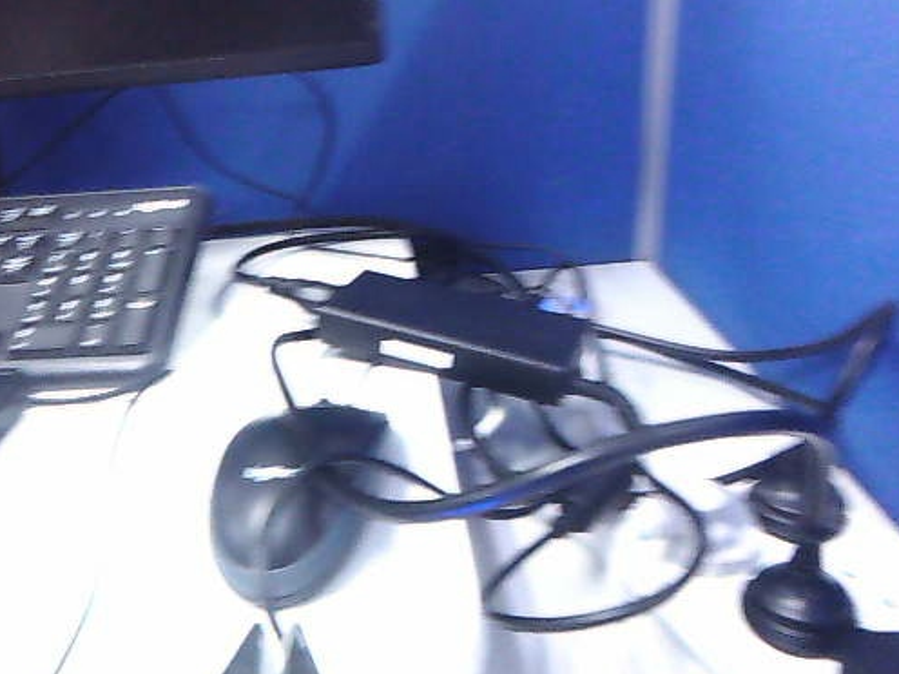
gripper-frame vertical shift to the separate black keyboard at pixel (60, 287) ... down by 14.9 cm
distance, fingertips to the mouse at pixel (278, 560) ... 17.2 cm
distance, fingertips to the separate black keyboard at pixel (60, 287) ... 40.3 cm
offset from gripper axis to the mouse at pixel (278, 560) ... left by 1.7 cm, then down by 12.2 cm
